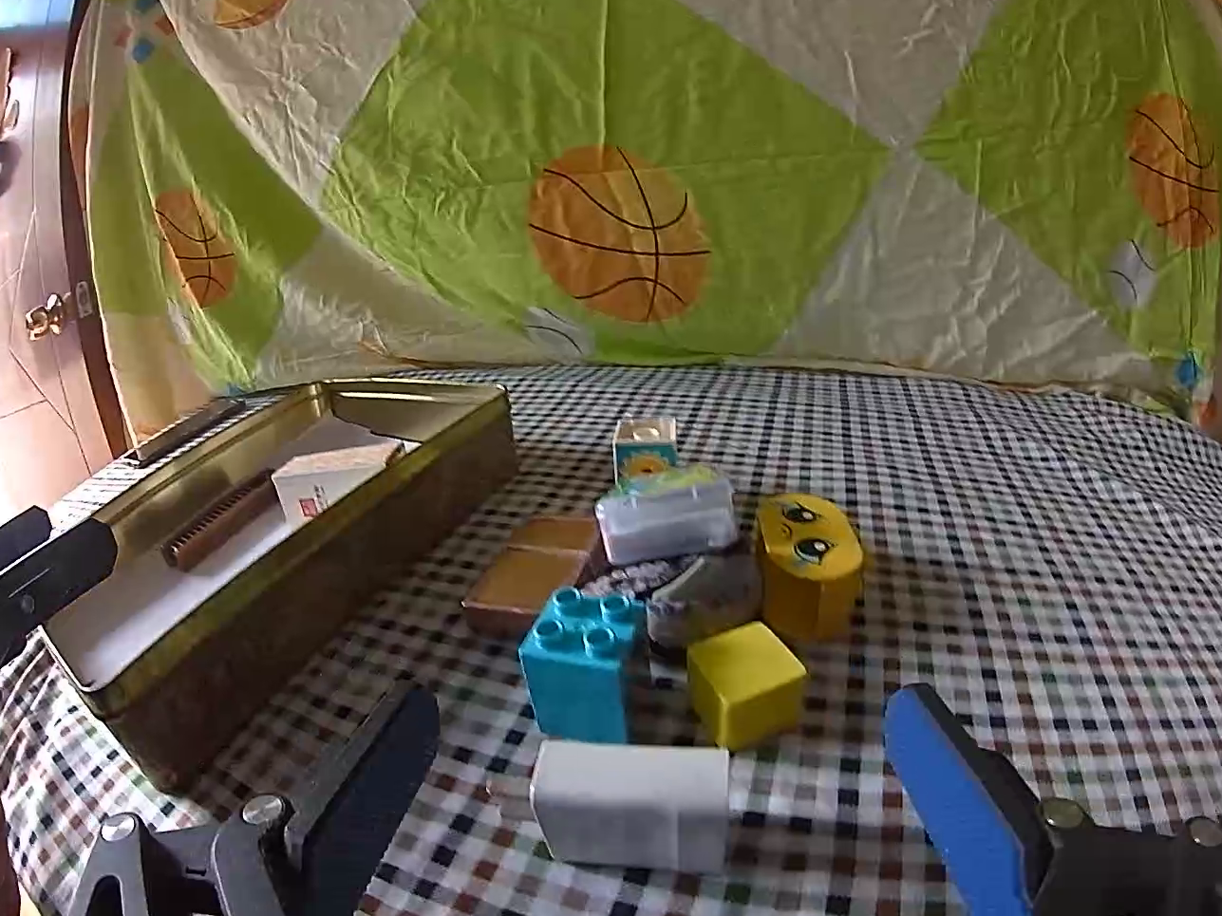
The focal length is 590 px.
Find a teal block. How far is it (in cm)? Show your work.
Pixel: (582, 651)
Endpoints: (518, 655), (633, 673)
Apparent size = √((633 - 518)² + (673 - 655)²) = 116 px
True size ≈ 3.4 cm
Depth = focal length · true size / apparent size = 590 · 3.4 / 116 = 17.3 cm
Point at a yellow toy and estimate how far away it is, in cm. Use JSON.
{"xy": [808, 544], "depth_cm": 22.1}
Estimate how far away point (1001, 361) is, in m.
0.452
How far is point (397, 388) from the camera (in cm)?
37.6
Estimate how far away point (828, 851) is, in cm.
14.1
